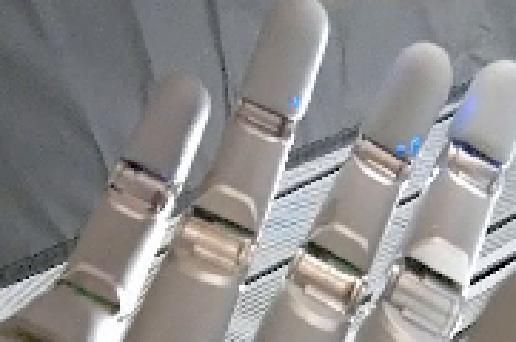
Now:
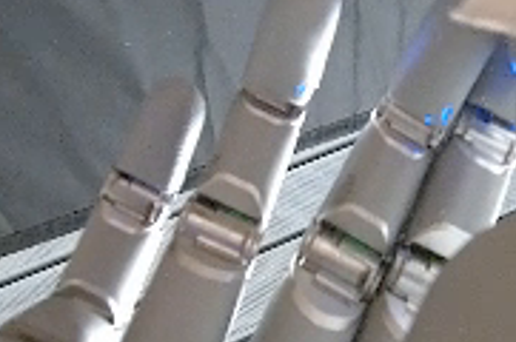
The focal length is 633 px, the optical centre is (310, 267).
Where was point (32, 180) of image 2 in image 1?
out of view
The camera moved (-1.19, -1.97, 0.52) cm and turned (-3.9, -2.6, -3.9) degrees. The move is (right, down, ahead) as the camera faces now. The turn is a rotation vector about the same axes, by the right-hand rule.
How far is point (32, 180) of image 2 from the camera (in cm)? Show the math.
Same point in image 1: out of view, so can't triangulate
Estimated depth ≈ 72.7 cm
